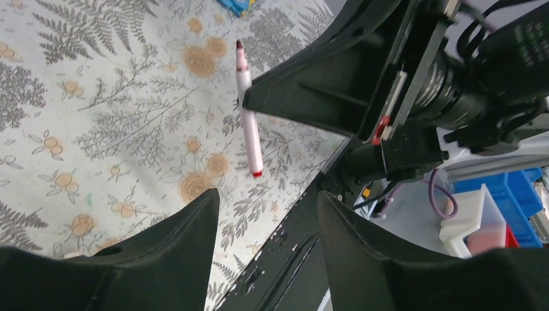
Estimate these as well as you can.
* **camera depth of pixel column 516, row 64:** 18.9 cm
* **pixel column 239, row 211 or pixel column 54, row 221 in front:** pixel column 54, row 221
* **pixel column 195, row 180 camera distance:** 33.5 cm
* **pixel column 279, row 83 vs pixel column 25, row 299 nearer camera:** pixel column 25, row 299
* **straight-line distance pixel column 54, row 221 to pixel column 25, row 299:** 26.7 cm
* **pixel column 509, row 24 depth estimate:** 19.6 cm
